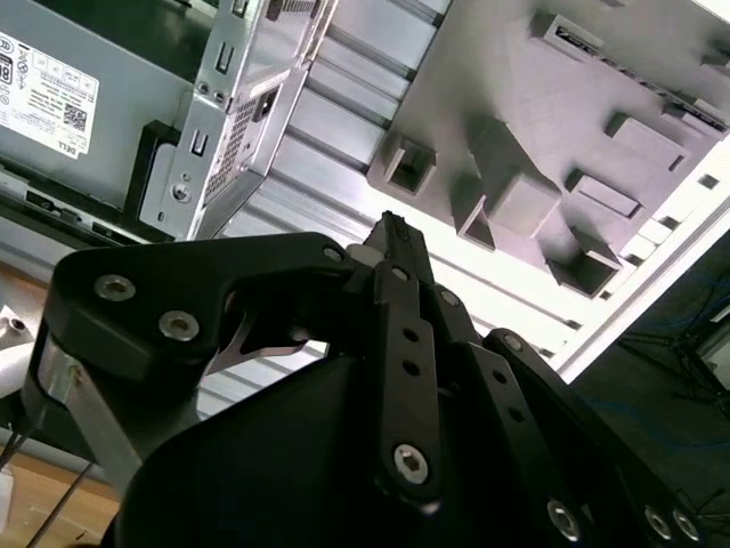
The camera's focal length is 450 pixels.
Operator: Find the depth of the spot at pixel x=633, y=163. In cm, please.
Robot: 33.7
Operator: In this picture, how far from the camera is the spot at pixel x=434, y=457? In cm, please.
Robot: 6.8
Operator: How far away does the spot at pixel x=283, y=166 sit from the point where this was shot? In cm, please.
Robot: 37.4
Operator: Distance from the spot at pixel x=236, y=282 to the spot at pixel x=434, y=457? In cm, please.
Robot: 5.1
